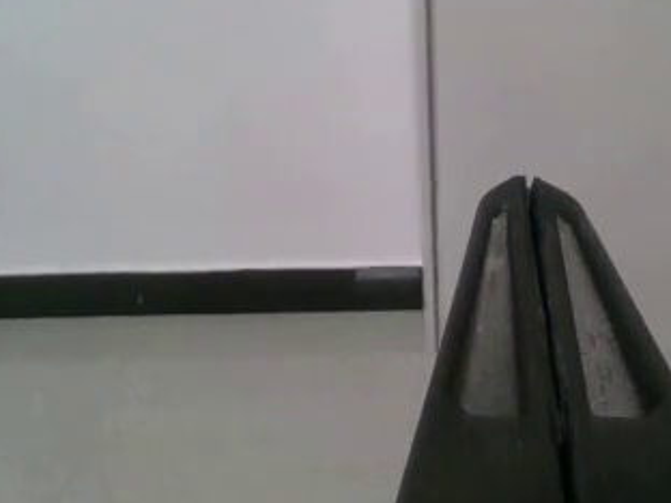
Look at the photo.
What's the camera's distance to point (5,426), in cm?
Roughly 86.5 cm from the viewpoint.
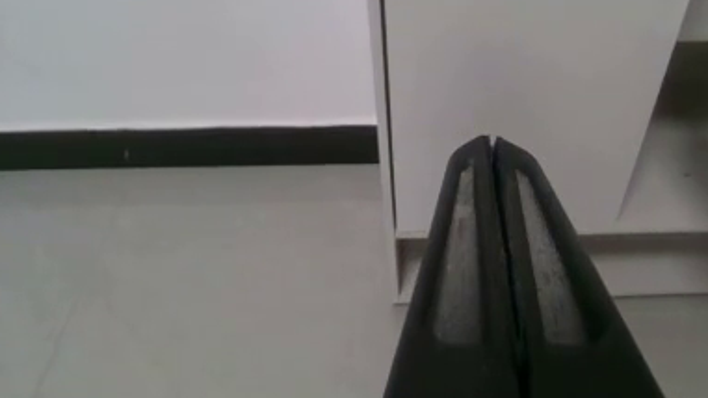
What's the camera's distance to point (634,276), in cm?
Roughly 71.1 cm from the viewpoint.
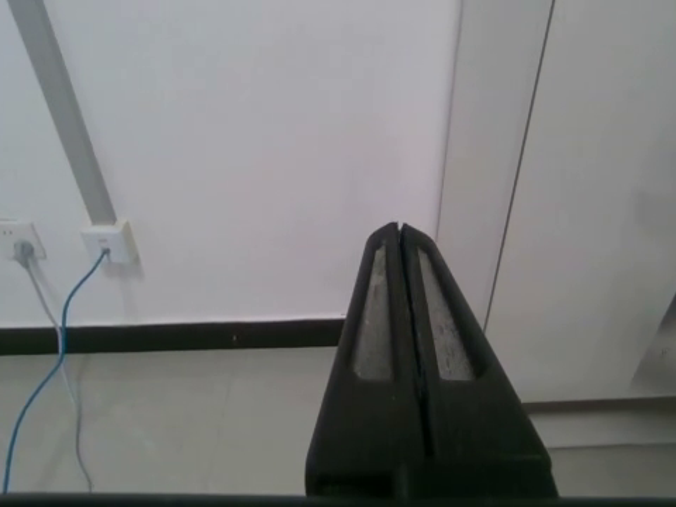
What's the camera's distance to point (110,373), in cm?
Roughly 85.4 cm from the viewpoint.
